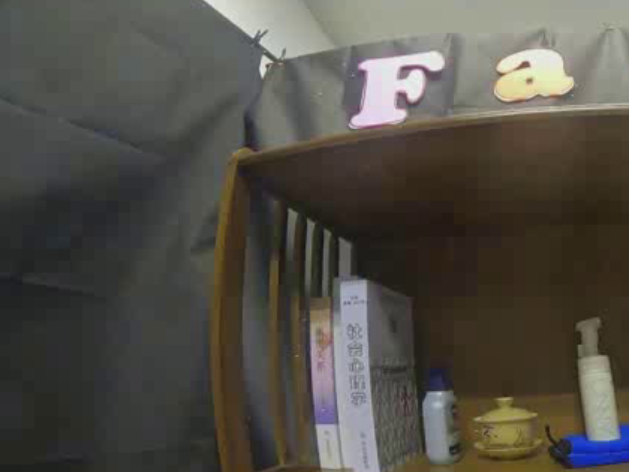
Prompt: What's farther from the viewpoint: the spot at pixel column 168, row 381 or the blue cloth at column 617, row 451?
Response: The spot at pixel column 168, row 381 is deeper.

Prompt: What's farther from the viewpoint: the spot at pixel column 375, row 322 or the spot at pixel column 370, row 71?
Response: The spot at pixel column 370, row 71 is deeper.

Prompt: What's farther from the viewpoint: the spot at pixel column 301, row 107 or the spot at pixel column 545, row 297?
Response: The spot at pixel column 301, row 107 is deeper.

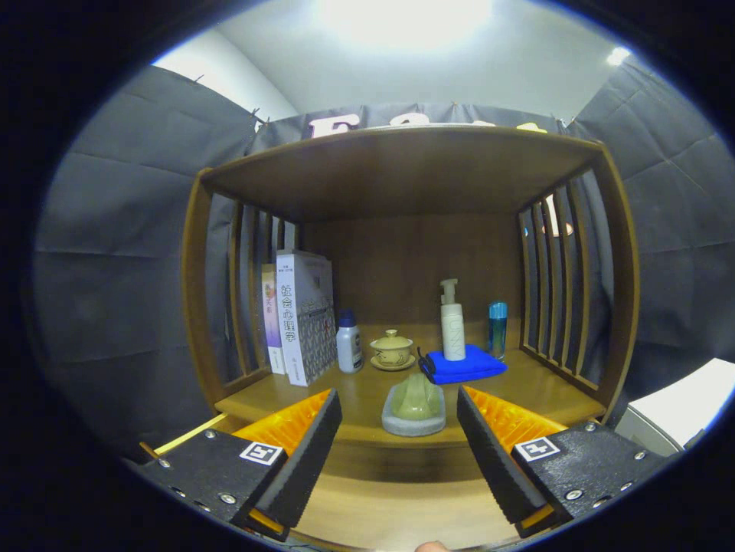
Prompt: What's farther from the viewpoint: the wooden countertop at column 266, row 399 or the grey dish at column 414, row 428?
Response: The wooden countertop is deeper.

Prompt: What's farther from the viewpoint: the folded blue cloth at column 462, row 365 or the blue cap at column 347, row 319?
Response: The blue cap is deeper.

